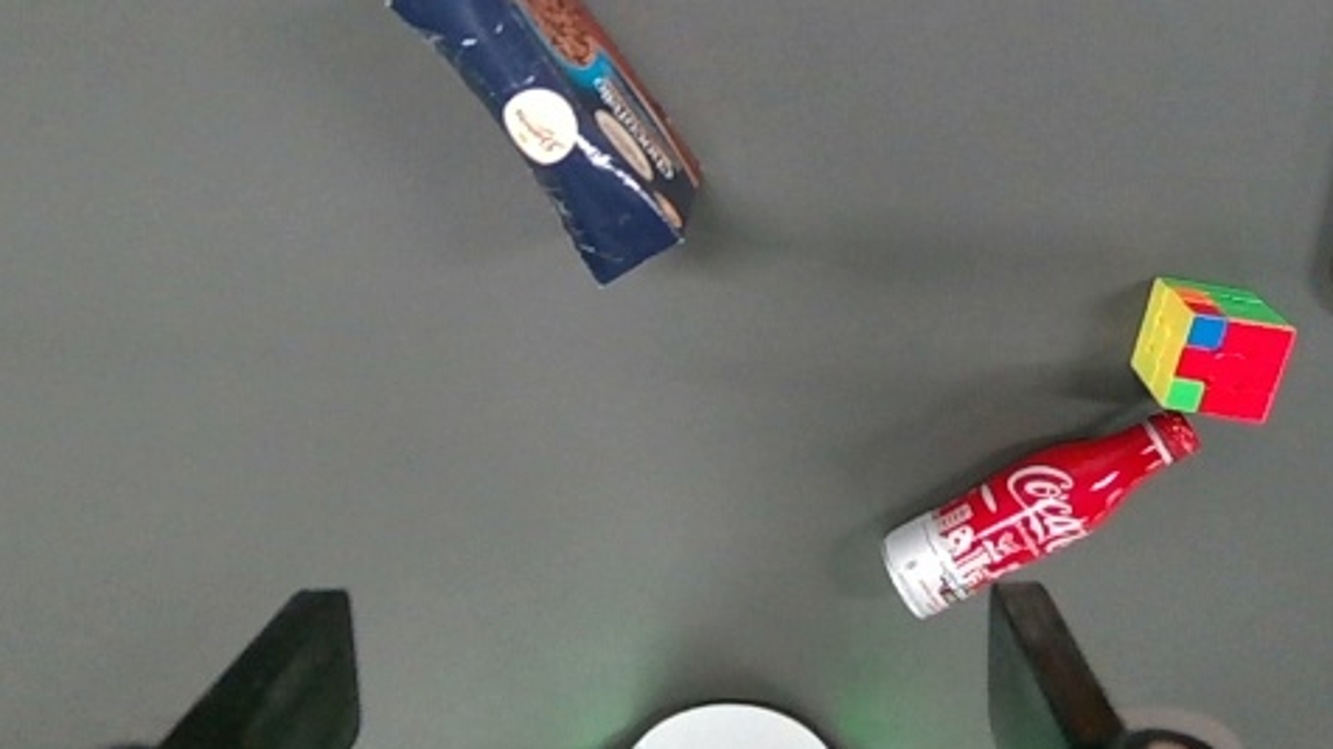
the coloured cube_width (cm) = 7
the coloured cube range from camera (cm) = 51
